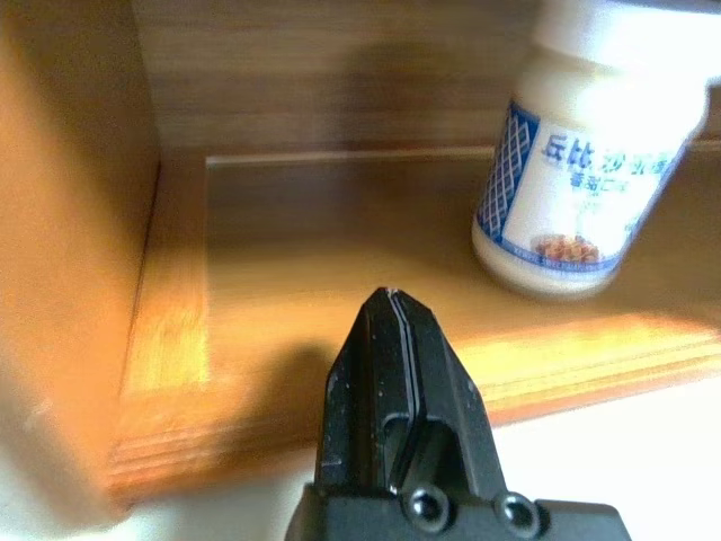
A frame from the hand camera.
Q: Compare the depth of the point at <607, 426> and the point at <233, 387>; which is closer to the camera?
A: I'd say the point at <233, 387>.
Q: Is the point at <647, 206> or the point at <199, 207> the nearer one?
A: Should be the point at <647, 206>.
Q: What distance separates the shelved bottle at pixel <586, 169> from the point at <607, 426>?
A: Roughly 0.081 m in a straight line.
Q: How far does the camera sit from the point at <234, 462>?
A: 0.102 m from the camera.
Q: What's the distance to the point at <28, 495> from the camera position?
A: That's 0.086 m.
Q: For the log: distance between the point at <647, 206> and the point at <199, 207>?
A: My estimate is 0.168 m.
